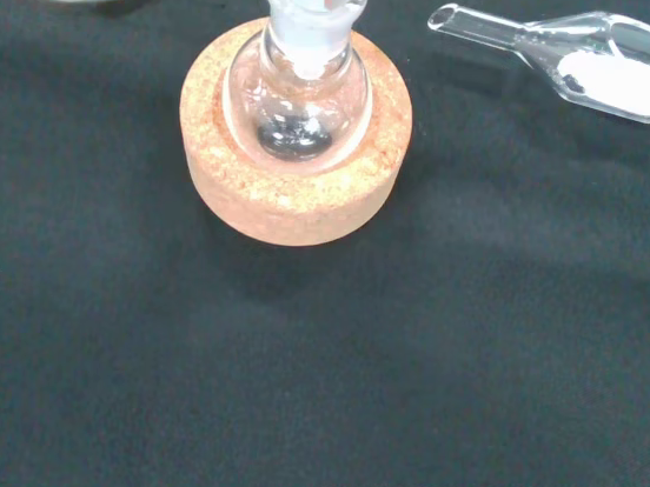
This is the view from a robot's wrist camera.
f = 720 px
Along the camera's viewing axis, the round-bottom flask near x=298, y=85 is 22.1 centimeters out.
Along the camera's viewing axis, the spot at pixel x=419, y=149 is 27.5 centimeters out.
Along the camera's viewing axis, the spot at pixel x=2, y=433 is 21.9 centimeters out.
